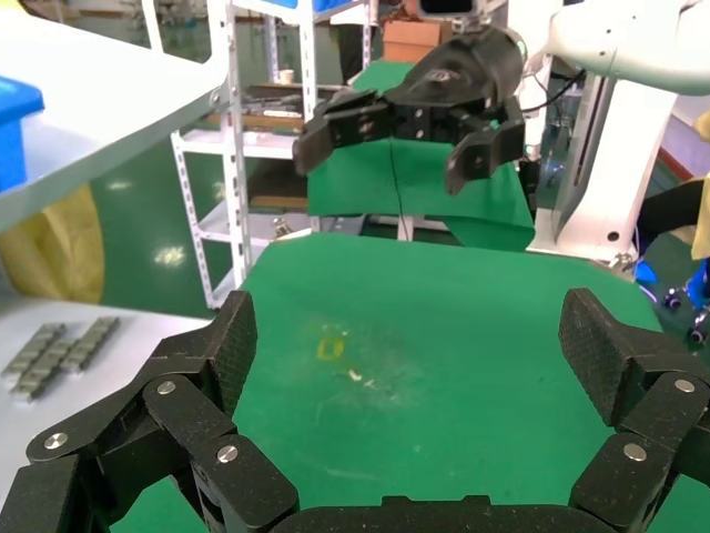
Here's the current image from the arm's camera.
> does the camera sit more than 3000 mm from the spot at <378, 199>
No.
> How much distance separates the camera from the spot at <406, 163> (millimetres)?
1444 mm.
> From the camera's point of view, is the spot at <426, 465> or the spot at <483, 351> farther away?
The spot at <483, 351>.
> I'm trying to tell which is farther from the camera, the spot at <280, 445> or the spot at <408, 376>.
The spot at <408, 376>.
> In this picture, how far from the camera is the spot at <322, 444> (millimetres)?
516 mm.
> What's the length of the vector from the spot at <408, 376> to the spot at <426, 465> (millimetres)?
123 mm.
